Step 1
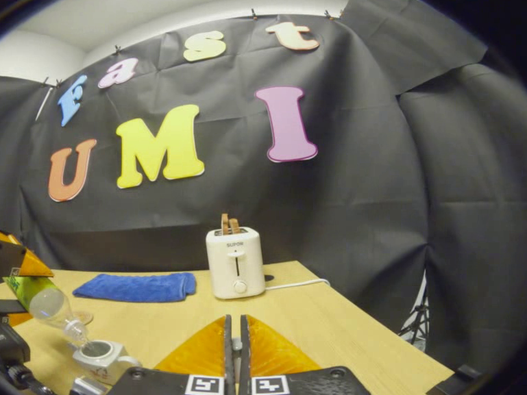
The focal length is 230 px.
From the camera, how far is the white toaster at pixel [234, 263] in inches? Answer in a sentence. The camera depth at the white toaster at pixel [234, 263] is 17.8 inches.
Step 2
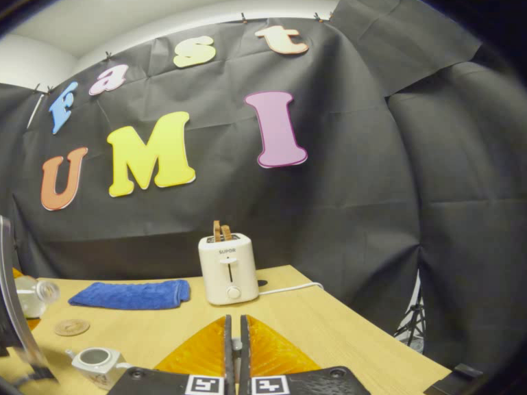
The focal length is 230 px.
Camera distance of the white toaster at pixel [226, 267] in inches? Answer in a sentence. The white toaster at pixel [226, 267] lies at roughly 17.7 inches from the camera.
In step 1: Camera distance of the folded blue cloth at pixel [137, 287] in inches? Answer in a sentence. Along the camera's viewing axis, the folded blue cloth at pixel [137, 287] is 18.5 inches out.
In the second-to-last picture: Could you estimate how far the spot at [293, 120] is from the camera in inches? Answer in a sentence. Measured from the camera, the spot at [293, 120] is 26.4 inches away.
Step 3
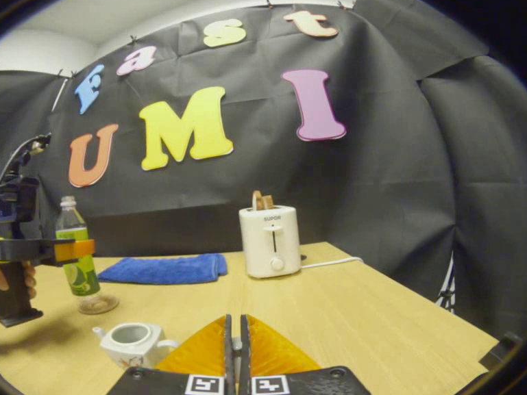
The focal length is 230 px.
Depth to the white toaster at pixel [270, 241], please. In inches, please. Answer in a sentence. The white toaster at pixel [270, 241] sits 17.9 inches from the camera.
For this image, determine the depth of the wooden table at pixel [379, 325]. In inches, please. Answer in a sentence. From the lens, the wooden table at pixel [379, 325] is about 8.3 inches away.
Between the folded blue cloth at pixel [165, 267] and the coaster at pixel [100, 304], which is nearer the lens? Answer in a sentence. Comparing the coaster at pixel [100, 304] with the folded blue cloth at pixel [165, 267], the nearer to the camera is the coaster.
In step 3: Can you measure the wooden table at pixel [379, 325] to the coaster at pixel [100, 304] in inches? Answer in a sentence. The Euclidean distance from the wooden table at pixel [379, 325] to the coaster at pixel [100, 304] measures 18.3 inches.
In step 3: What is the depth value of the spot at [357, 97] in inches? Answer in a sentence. The estimated depth of the spot at [357, 97] from the camera is 25.0 inches.
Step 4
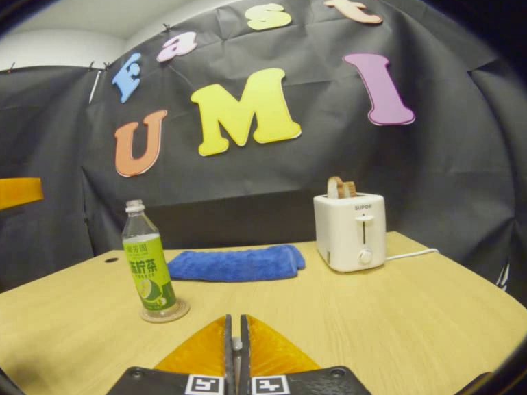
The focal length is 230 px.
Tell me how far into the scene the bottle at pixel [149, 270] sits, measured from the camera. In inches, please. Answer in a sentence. The camera depth at the bottle at pixel [149, 270] is 10.6 inches.
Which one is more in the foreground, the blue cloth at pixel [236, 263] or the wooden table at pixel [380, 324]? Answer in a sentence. Comparing how far the blue cloth at pixel [236, 263] and the wooden table at pixel [380, 324] are from the camera, the nearer is the wooden table.
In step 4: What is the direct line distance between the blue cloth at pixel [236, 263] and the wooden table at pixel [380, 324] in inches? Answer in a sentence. The straight-line distance between the blue cloth at pixel [236, 263] and the wooden table at pixel [380, 324] is 14.3 inches.
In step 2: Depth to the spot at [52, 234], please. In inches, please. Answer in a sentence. The camera sees the spot at [52, 234] at a depth of 24.2 inches.
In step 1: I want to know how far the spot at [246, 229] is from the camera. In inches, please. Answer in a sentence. From where the picture was taken, the spot at [246, 229] is about 23.2 inches away.
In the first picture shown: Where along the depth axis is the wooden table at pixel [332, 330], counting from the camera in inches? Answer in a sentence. The range from the camera to the wooden table at pixel [332, 330] is 10.8 inches.
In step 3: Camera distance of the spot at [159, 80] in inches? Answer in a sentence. Measured from the camera, the spot at [159, 80] is 29.6 inches away.
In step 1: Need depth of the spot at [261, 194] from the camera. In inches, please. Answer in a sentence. The camera sees the spot at [261, 194] at a depth of 26.9 inches.
